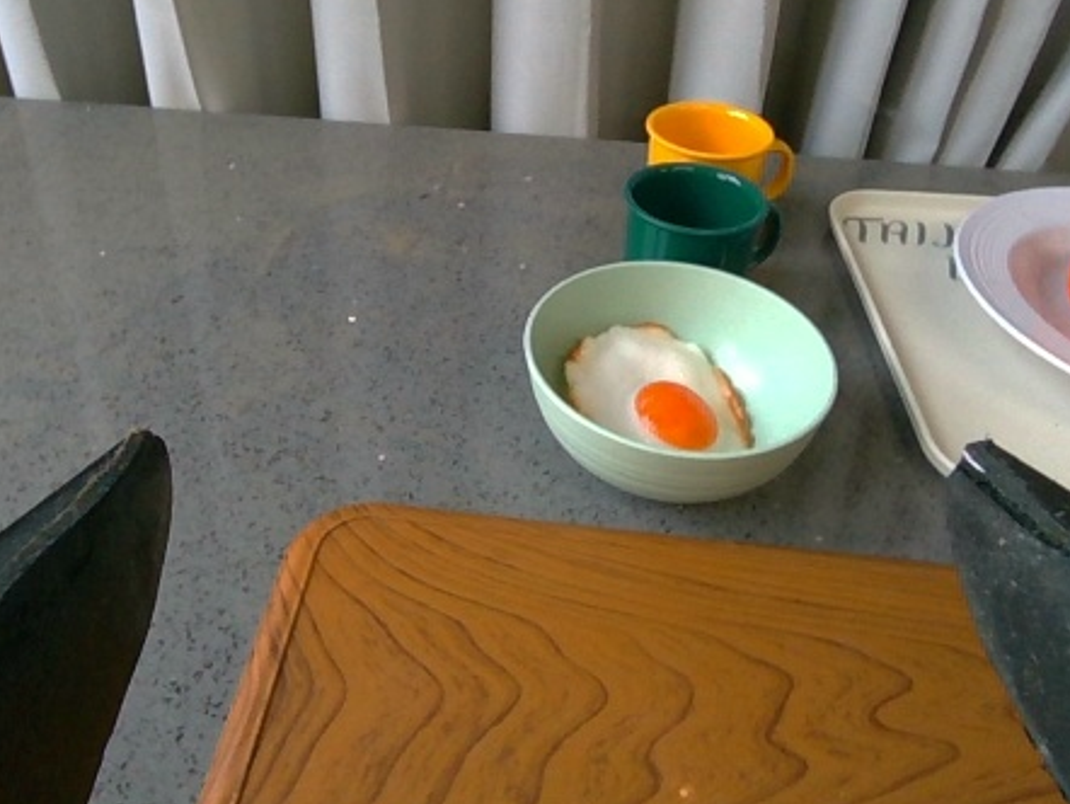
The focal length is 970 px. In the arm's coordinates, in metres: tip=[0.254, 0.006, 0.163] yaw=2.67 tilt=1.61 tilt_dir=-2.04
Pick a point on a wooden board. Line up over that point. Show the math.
Wooden board: pixel (456, 672)
Where the gripper would land: below the picture
Offset right in the picture ≈ -0.004 m
Offset up in the picture ≈ 0.140 m
Picture right, in the arm's axes = (cos(yaw), sin(yaw)) = (cos(2.67), sin(2.67)) = (-0.891, 0.454)
Picture up, in the arm's axes = (-sin(yaw), cos(yaw)) = (-0.454, -0.891)
Move = offset right * picture right + offset up * picture up = -0.004 * (-0.891, 0.454) + 0.140 * (-0.454, -0.891) = (-0.060, -0.127) m
Goal = tip + move = (0.254, 0.006) + (-0.060, -0.127) = (0.194, -0.121) m
Length of the move = sqrt((-0.060)^2 + (-0.127)^2) = 0.140 m
Lined up already (within 0.02 m)? 0.140 >= 0.02, so no
